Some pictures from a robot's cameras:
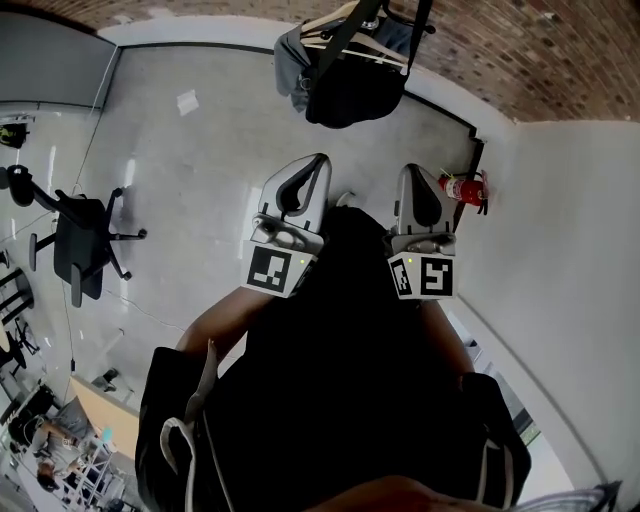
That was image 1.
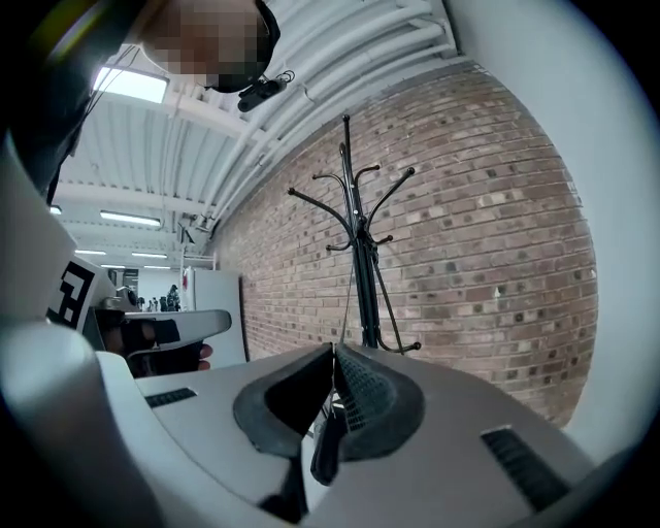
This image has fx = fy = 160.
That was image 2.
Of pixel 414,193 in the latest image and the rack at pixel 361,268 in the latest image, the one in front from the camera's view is the rack at pixel 361,268 in the latest image.
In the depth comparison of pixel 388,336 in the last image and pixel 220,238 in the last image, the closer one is pixel 388,336 in the last image.
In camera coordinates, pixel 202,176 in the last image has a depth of 1.677 m.
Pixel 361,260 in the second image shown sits 0.429 m from the camera.
